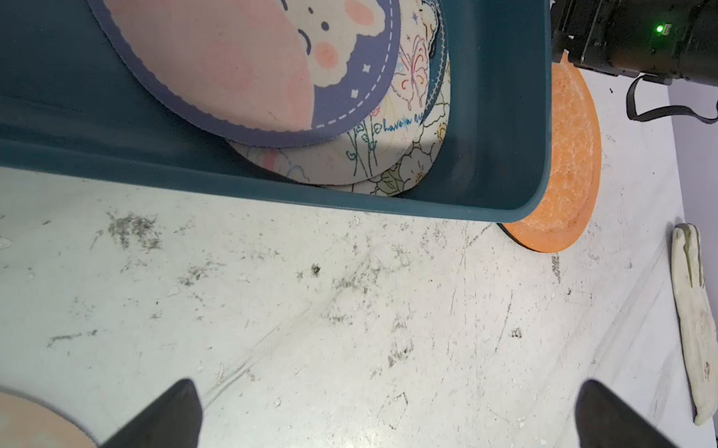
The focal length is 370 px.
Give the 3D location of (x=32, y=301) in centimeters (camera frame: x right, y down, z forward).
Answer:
(-14.1, 3.0, 18.1)

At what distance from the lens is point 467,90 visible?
299 millimetres

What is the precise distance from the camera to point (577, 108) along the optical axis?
0.387 metres

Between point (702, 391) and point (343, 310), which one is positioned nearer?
point (343, 310)

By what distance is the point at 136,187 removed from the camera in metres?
0.199

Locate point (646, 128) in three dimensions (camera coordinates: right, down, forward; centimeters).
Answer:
(40.2, -12.4, 47.3)

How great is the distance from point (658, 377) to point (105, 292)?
0.579m

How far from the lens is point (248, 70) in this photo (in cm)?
20.1

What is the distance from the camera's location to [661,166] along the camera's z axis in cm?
49.0

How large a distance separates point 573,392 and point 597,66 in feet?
0.951

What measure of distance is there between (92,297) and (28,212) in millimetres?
44

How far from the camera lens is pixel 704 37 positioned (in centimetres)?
22.0

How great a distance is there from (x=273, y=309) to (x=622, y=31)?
317mm

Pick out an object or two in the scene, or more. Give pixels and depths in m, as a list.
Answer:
- plain orange coaster (574, 148): 0.378 m
- dark teal storage box (498, 35): 0.288 m
- blue bunny coaster (237, 35): 0.199 m

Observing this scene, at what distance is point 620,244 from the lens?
1.390 feet

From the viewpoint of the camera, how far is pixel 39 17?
0.180 metres

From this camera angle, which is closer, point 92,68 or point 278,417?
point 92,68

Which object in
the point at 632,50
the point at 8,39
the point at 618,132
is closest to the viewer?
the point at 8,39
